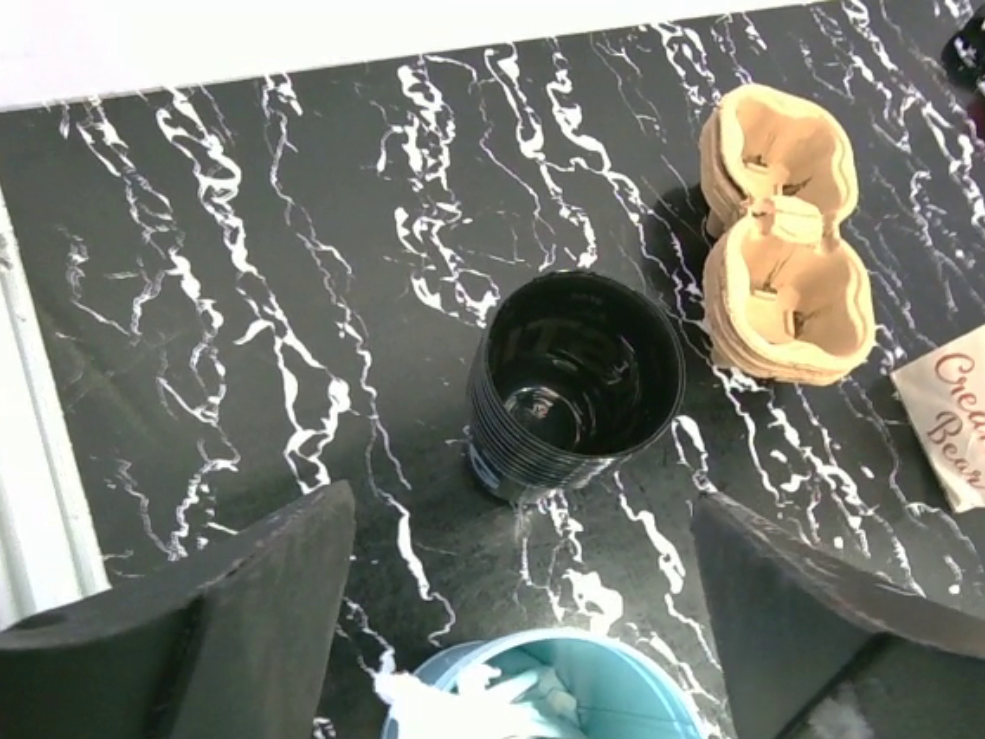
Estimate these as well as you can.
(1) Suppose the brown cup carrier gets flicked horizontally so it crosses the whole picture before leaving. Does it go right or left?
Options: left | right
Solution: left
(2) If the robot shifts sideways to the camera's left, does it go toward or away from the brown cup carrier?
Options: away from | toward
Solution: away from
